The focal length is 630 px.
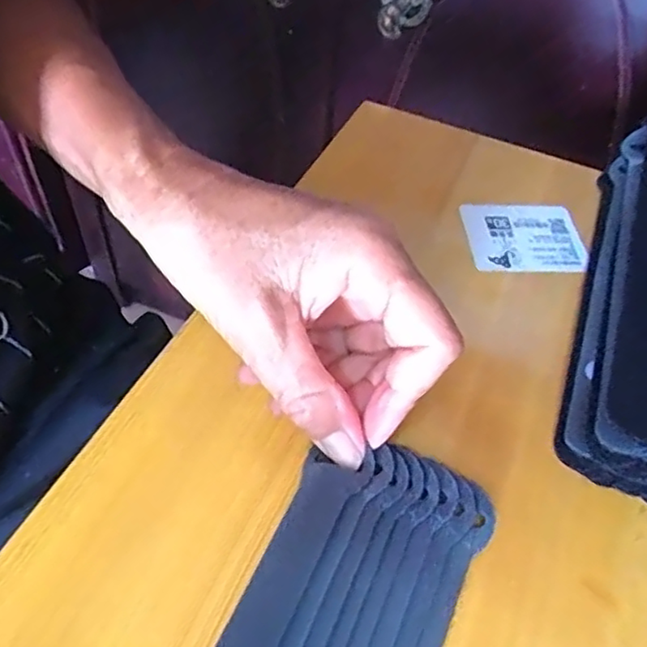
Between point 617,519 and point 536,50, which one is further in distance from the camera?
point 536,50

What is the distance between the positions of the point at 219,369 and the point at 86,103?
11.2 cm

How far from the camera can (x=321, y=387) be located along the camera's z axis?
8.25 inches

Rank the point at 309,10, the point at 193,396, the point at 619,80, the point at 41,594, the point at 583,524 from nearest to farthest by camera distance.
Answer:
1. the point at 41,594
2. the point at 583,524
3. the point at 193,396
4. the point at 619,80
5. the point at 309,10

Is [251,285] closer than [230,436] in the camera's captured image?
Yes

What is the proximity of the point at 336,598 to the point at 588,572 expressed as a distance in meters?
0.09

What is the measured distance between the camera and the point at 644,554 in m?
0.21

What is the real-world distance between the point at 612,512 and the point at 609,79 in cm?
34.5

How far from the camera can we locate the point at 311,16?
0.49 meters

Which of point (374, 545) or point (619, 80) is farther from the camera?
point (619, 80)

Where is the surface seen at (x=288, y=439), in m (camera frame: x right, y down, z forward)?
(-0.013, 0.042, 0.230)

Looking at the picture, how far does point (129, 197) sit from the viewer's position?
0.22 meters

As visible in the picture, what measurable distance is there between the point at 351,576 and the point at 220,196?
0.418 ft

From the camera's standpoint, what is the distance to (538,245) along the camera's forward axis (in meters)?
0.32

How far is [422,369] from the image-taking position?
207 mm

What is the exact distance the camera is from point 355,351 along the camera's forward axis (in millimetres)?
244

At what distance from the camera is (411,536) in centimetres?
20.3

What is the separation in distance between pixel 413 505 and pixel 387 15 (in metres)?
0.39

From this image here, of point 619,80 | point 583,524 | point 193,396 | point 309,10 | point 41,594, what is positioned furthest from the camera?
point 309,10

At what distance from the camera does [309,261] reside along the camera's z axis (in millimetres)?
207

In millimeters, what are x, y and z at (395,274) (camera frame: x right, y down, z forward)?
(23, -16, 204)

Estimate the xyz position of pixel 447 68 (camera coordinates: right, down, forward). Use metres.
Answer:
(0.127, -0.262, 0.645)

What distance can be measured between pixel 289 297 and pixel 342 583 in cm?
9.1
